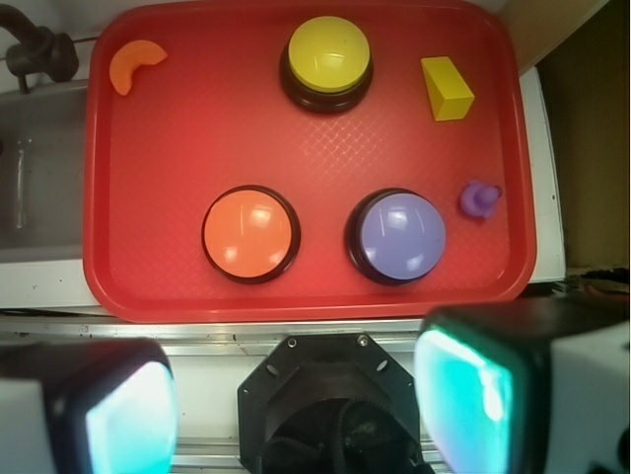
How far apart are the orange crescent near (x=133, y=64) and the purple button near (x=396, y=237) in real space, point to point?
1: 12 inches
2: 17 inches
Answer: 1: 12 inches
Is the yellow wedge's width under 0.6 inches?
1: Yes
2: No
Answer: 2: No
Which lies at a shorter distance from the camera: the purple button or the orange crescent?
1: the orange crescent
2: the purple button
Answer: 2: the purple button
